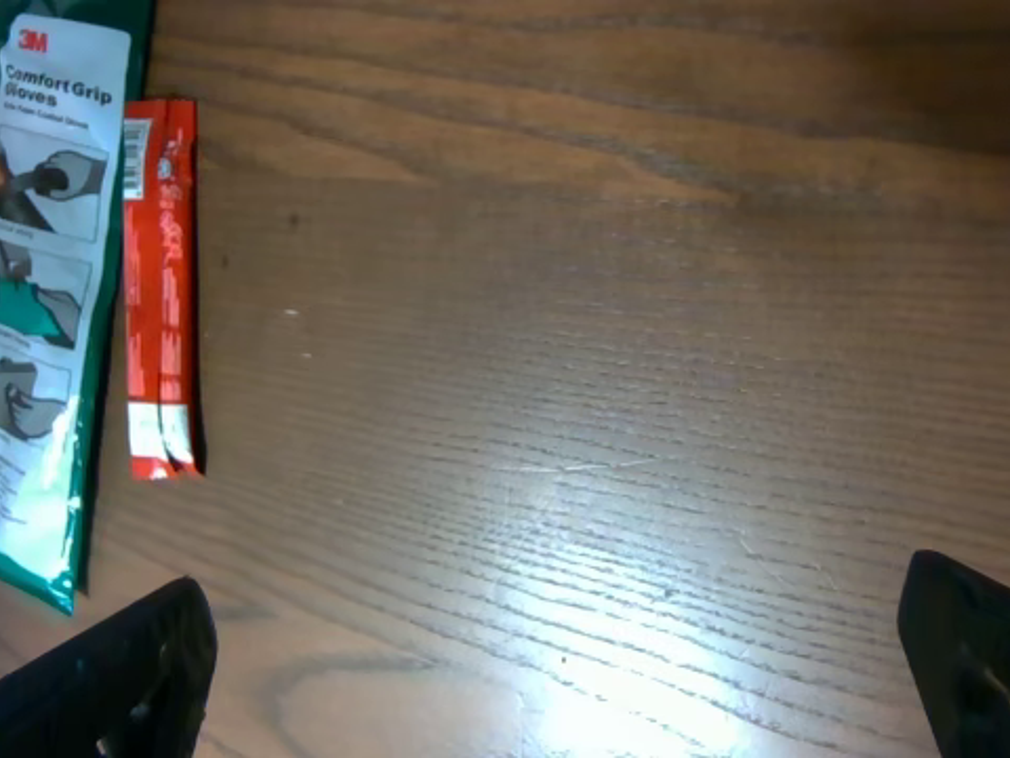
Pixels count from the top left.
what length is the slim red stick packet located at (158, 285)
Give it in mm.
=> 156 mm
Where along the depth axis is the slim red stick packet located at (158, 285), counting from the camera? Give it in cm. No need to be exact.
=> 28 cm
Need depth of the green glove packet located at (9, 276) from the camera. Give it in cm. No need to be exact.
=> 30 cm
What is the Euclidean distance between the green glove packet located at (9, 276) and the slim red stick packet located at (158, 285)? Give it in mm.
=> 79 mm
